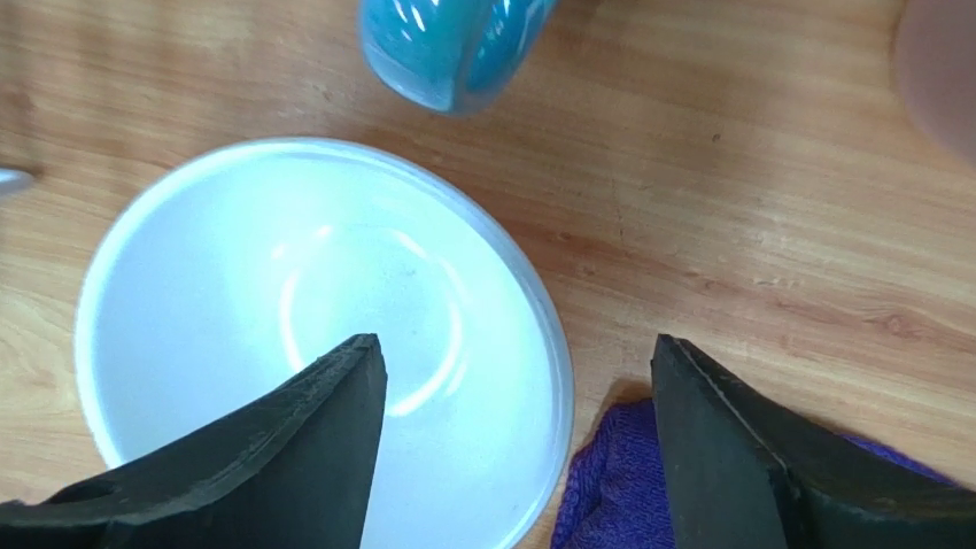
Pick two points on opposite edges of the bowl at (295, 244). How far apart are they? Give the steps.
True size ≈ 11.5 cm
Edges: (111, 228), (555, 483)
Size in the image = √((555 − 111)² + (483 − 228)²) = 512 px
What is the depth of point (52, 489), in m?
0.255
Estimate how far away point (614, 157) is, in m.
0.205
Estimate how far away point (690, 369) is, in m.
0.119
